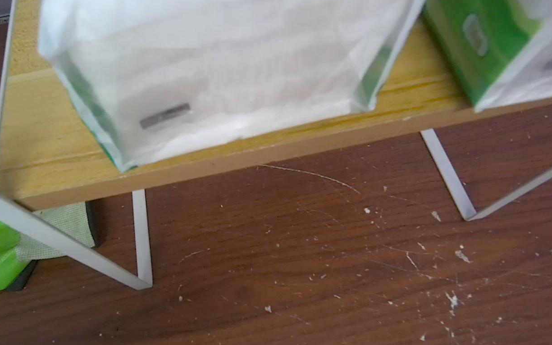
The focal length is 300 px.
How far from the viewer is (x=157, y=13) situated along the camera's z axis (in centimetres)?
6.4

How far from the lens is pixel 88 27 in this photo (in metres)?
0.06

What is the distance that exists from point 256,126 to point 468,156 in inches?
11.19

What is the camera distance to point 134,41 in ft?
0.21

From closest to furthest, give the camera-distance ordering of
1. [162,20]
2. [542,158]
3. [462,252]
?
[162,20]
[462,252]
[542,158]

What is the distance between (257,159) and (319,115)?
0.03 m

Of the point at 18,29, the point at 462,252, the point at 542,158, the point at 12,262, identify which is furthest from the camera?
the point at 542,158

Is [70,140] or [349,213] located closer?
[70,140]

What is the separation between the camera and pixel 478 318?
0.26 meters

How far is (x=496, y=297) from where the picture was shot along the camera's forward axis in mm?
266

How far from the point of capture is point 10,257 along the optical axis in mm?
208

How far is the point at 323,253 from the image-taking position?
0.863 ft

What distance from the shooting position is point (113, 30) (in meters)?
0.06

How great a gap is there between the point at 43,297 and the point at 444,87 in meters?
0.30

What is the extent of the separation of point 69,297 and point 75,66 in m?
0.23

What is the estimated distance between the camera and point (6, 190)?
0.10 m

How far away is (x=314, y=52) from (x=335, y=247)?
20.5 cm

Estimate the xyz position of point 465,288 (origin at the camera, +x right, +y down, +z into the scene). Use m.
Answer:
(0.148, 0.089, 0.266)

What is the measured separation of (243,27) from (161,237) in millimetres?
217

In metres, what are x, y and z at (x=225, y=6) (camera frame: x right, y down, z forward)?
(-0.012, -0.034, 0.068)

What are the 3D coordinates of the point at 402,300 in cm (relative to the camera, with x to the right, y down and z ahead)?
(9.8, 9.7, 25.5)

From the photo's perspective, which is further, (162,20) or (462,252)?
(462,252)

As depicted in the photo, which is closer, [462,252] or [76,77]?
[76,77]
